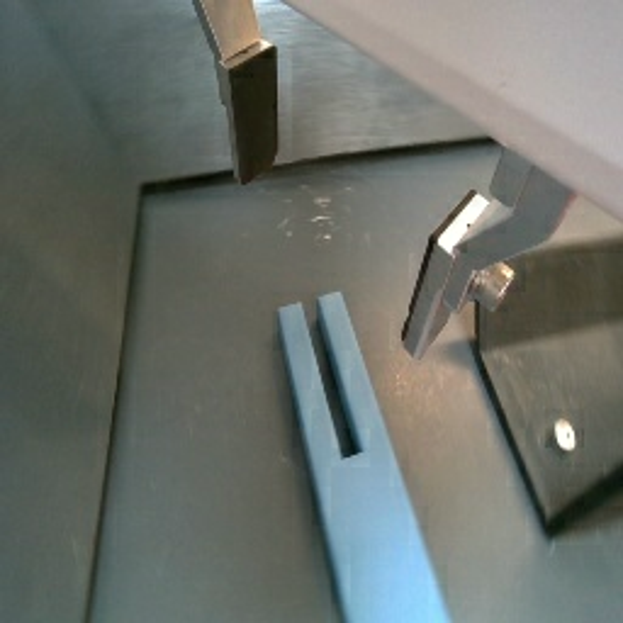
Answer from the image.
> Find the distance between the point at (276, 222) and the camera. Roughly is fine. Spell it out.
Twenty-eight centimetres.
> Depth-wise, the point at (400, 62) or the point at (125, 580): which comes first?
The point at (400, 62).
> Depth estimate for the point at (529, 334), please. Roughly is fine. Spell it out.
Twenty-two centimetres.
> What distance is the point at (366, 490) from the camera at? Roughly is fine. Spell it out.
Seventeen centimetres.
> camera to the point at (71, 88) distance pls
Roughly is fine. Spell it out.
Twenty-six centimetres.
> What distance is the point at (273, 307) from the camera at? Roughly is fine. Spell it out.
Twenty-four centimetres.
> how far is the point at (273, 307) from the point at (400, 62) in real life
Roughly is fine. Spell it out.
Eighteen centimetres.
